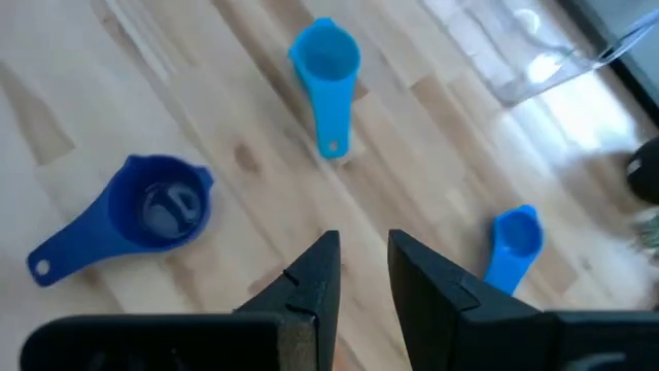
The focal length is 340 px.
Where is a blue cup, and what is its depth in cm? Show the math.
Pixel: (515, 242)
Edge pixels: (490, 245), (540, 252)
Size in pixels = sqrt((540 - 490)^2 + (252 - 245)^2) = 50 px
Actual size ≈ 5.4 cm
Distance = focal length * actual size / size in pixels = 340 * 5.4 / 50 = 36.7 cm
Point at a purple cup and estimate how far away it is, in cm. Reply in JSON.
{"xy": [160, 206], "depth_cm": 29.0}
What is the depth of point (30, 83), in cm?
29.9
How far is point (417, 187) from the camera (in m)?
0.358
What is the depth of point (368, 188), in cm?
34.6
